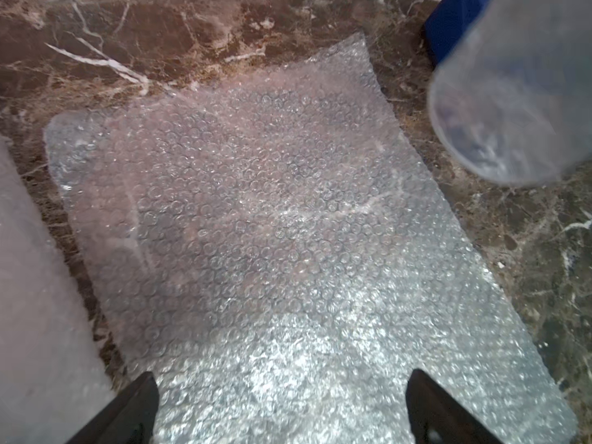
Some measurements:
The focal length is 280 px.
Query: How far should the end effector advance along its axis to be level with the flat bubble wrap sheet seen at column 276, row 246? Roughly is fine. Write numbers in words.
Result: thirteen centimetres
